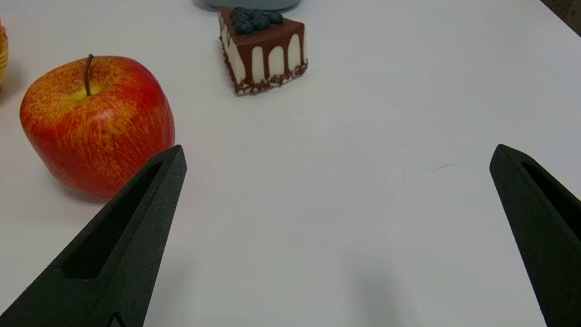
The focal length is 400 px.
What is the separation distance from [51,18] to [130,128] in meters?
0.333

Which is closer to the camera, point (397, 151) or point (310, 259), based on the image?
point (310, 259)

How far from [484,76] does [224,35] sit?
0.787 ft

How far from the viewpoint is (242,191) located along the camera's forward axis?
0.254m

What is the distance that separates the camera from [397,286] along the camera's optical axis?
202 millimetres

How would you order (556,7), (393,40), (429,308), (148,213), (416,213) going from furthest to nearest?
(556,7)
(393,40)
(416,213)
(429,308)
(148,213)

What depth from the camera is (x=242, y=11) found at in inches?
13.37

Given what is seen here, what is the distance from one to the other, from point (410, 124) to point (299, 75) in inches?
4.24

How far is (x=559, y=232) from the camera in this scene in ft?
0.265

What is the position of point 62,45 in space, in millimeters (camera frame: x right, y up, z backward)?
(-226, 116, -402)

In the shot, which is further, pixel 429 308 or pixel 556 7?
pixel 556 7

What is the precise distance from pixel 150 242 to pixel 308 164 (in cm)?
18.6

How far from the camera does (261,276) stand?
0.680ft

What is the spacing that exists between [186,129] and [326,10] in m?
0.262

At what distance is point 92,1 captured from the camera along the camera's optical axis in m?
0.487

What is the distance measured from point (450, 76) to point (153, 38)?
0.970 ft

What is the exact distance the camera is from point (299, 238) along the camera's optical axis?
0.741 feet

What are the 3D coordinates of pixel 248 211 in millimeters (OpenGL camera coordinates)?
(-25, -29, -241)

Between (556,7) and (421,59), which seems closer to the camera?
(421,59)

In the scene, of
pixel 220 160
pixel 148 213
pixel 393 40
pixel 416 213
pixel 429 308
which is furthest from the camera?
pixel 393 40

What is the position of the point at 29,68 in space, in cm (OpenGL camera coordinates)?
(-23.6, 8.6, -36.8)

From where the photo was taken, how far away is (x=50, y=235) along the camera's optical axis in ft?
0.748

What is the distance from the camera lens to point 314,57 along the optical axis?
1.267 ft
